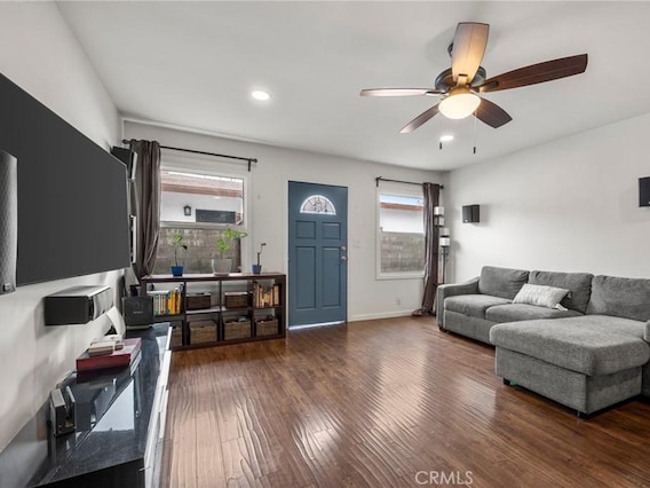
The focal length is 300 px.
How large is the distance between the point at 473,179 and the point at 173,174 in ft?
14.6

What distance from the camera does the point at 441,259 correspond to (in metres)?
5.35

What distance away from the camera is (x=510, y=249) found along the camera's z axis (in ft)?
14.1

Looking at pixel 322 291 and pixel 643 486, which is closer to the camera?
pixel 643 486

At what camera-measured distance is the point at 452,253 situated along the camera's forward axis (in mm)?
5301

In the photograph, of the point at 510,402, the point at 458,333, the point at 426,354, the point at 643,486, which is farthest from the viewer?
the point at 458,333

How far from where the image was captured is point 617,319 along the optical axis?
2.75 metres

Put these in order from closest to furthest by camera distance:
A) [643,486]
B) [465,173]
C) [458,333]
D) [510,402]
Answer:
[643,486], [510,402], [458,333], [465,173]

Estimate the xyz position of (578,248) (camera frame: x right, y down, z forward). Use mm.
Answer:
(3067, 47, 3526)

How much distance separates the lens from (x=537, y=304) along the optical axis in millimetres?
3351

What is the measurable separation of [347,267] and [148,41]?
3522mm

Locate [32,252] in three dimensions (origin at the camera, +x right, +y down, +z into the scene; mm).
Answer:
(-1035, 30, 1127)

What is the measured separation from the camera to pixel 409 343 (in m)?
3.68

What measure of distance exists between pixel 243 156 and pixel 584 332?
13.2ft

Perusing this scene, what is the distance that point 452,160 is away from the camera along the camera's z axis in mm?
4771

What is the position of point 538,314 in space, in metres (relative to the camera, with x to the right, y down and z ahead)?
(2.24, 0.74, 3.08)

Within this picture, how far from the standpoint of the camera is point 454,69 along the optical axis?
5.94ft

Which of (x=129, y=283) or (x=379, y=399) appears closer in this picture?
(x=379, y=399)

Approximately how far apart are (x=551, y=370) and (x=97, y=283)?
11.1 feet

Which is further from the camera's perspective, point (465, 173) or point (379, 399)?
point (465, 173)

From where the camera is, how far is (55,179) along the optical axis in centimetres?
128

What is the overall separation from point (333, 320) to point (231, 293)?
164 centimetres

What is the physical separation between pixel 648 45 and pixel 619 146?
1.60 m
